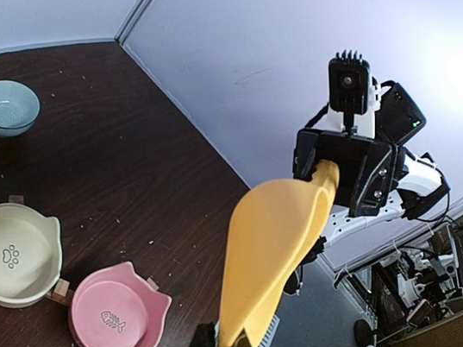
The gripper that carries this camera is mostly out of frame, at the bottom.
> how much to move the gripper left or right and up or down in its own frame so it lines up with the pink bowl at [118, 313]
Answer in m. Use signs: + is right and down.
(-0.137, 0.217)
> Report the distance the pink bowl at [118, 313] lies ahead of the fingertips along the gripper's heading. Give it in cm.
18.8
